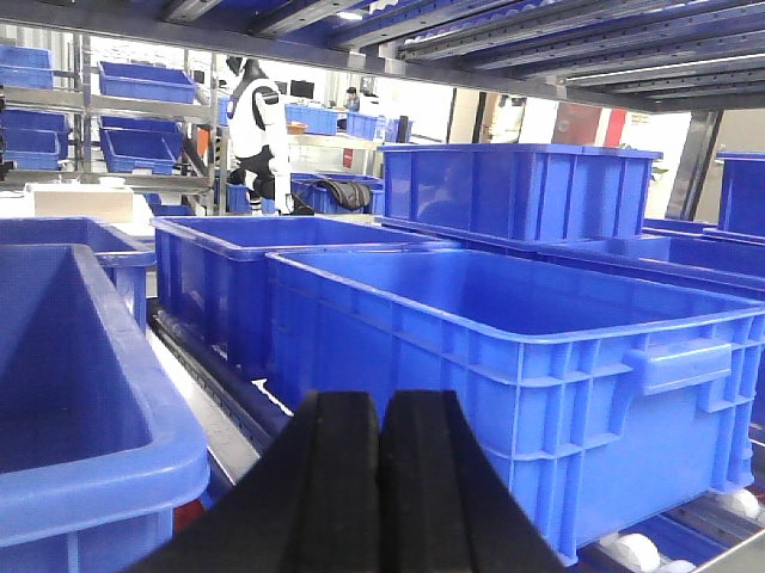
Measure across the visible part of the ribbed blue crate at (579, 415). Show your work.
True size: about 45.5 cm
Edges: (274, 362), (749, 445)
Size in pixels = sqrt((749 - 274)^2 + (445 - 362)^2) = 482 px
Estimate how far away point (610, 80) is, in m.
1.324
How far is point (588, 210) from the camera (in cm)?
98.5
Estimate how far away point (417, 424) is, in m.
0.102
